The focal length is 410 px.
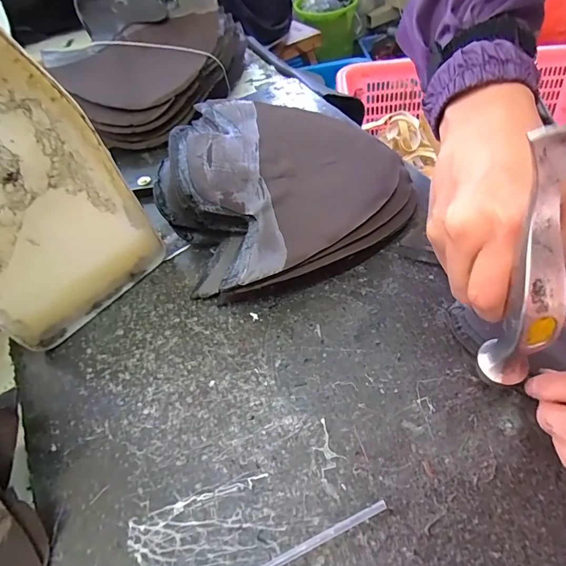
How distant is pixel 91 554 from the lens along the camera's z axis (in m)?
0.220

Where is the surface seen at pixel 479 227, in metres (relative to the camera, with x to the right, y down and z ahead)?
(0.091, -0.026, 0.179)

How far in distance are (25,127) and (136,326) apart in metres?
0.138

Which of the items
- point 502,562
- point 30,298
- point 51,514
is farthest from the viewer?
point 30,298

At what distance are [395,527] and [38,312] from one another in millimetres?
251

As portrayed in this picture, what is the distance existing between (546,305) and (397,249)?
0.144 m

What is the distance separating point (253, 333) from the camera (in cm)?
28.1

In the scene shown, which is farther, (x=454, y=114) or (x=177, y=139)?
(x=177, y=139)

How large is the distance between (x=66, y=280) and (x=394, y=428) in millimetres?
233

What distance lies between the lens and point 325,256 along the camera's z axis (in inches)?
11.13

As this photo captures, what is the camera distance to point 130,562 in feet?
0.702

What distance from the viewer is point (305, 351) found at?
0.265m

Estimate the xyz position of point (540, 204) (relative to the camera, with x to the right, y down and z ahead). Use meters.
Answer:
(0.105, -0.032, 0.155)

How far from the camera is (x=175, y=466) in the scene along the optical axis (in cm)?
23.8

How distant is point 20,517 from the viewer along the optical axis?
0.223 m

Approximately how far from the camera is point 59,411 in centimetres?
27.0

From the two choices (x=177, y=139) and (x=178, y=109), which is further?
(x=178, y=109)

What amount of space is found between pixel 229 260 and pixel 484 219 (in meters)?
0.189

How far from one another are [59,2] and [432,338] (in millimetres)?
649

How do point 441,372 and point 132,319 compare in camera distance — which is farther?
point 132,319

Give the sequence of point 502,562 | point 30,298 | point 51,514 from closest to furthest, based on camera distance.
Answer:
point 502,562, point 51,514, point 30,298

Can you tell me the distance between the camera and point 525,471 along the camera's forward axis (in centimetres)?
20.2

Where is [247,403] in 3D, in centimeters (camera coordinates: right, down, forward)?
(-2.0, 7.2, 25.2)
